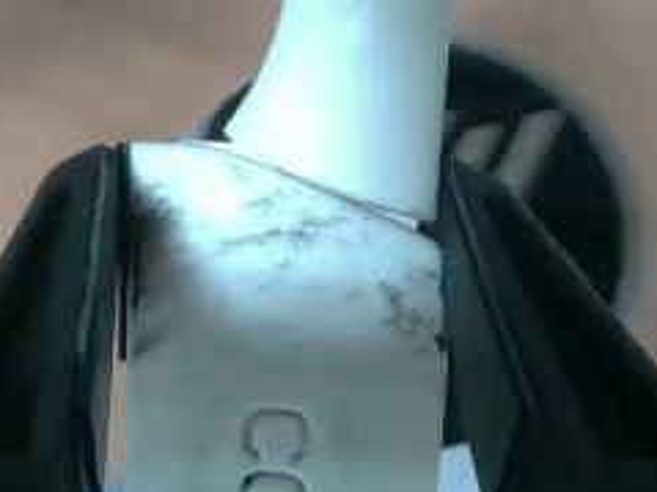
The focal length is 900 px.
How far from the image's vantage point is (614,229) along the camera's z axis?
280mm

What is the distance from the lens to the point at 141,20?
630 mm

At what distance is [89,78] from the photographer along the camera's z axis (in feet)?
2.000

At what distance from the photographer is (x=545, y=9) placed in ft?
1.951

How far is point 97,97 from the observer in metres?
0.600

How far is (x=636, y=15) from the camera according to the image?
584 mm
